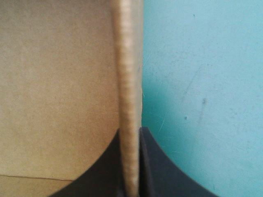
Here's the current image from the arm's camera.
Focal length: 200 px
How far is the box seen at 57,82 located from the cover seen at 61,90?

0.8 cm

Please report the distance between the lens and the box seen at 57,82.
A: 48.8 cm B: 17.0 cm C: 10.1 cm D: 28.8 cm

B

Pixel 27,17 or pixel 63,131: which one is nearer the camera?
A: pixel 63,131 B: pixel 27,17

B

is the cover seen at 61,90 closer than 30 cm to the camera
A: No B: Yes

B

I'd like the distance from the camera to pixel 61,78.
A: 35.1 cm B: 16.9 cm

B

